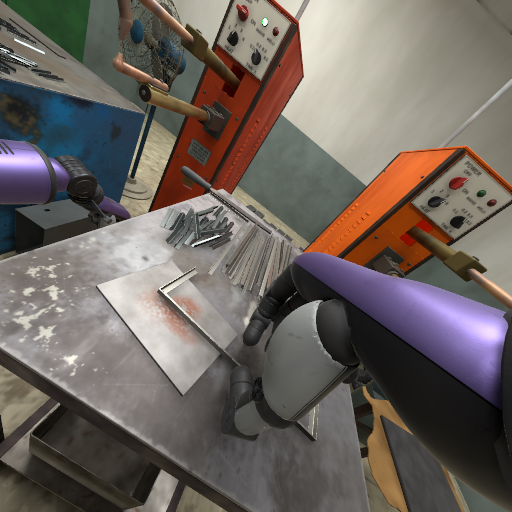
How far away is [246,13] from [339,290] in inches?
41.84

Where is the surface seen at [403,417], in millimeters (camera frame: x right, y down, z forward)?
(59, 64, 80)

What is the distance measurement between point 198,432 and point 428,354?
223 millimetres

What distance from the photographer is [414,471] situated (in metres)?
0.667

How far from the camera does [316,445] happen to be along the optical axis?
0.258m

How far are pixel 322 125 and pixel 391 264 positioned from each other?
8.578 feet

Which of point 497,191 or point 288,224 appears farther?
point 288,224

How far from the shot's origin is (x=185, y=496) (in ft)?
2.127

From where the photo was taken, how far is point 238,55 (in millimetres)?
784

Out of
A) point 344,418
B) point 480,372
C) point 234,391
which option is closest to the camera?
point 480,372

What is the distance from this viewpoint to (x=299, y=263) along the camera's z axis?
0.191m

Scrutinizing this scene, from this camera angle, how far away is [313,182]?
2.957 metres

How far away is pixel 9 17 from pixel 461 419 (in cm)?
167.3

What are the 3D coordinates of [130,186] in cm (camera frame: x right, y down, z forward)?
(-96.7, -53.5, 154.1)

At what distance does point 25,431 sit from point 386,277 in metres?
0.919

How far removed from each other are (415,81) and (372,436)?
334.8 centimetres

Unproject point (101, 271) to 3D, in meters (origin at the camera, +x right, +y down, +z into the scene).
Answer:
(-0.195, 0.020, 0.253)

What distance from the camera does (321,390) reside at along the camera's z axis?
123 millimetres

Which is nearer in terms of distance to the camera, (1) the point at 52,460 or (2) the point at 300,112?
(1) the point at 52,460

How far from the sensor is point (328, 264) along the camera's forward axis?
0.508 ft

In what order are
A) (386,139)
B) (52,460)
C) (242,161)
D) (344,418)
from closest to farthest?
(344,418) → (52,460) → (242,161) → (386,139)

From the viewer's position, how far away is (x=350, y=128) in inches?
101.80
